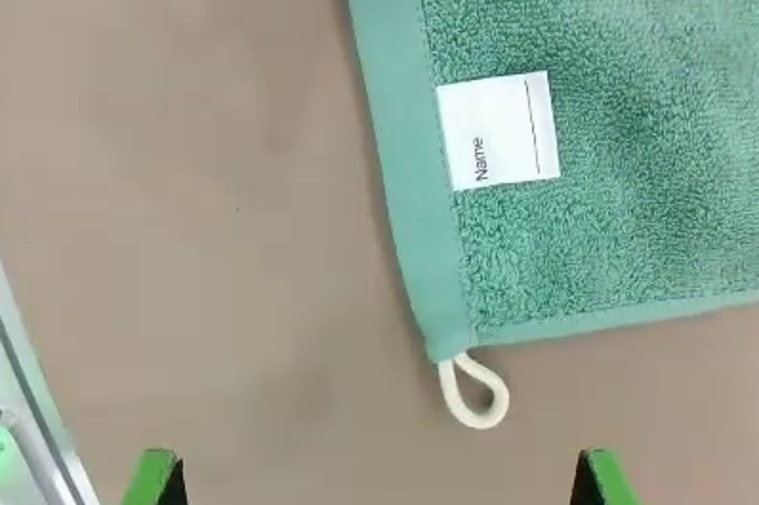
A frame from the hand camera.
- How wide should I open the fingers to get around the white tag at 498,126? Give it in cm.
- That'd be about 3 cm.
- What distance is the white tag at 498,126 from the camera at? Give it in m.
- Looks like 0.19 m.
